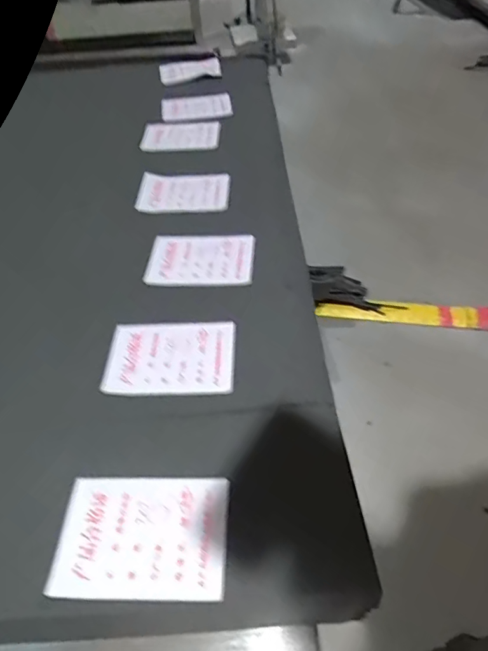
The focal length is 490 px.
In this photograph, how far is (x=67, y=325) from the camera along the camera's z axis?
82.5 cm

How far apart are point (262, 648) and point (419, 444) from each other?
107.2cm

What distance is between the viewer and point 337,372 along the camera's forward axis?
57.25 inches

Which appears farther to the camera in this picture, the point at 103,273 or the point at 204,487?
the point at 103,273

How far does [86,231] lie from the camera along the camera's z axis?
32.95 inches

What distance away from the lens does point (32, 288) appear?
807 mm

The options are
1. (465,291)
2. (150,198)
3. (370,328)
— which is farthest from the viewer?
(465,291)

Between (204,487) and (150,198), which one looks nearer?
(204,487)

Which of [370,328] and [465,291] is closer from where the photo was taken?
[370,328]

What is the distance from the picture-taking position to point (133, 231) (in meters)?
0.851

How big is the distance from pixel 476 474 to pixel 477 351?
14.98 inches

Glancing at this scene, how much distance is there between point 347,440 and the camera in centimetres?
130.1

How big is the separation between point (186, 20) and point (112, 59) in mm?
1653

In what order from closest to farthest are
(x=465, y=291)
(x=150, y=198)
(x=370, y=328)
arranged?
(x=150, y=198)
(x=370, y=328)
(x=465, y=291)

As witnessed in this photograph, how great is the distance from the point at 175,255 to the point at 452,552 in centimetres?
106.8

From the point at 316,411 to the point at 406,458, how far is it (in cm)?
102.1

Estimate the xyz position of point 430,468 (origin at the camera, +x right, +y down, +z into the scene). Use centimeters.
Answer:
(47.9, 36.6, 124.8)

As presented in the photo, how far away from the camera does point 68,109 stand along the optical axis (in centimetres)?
77.9

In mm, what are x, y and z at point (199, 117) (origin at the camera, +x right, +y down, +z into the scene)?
(-66, -304, 711)

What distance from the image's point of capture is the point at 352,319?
5.256ft

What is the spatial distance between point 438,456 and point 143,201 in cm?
105.0

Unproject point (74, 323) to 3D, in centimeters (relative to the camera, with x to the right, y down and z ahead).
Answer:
(-29.0, -0.4, 83.0)

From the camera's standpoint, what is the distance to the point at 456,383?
1.379m
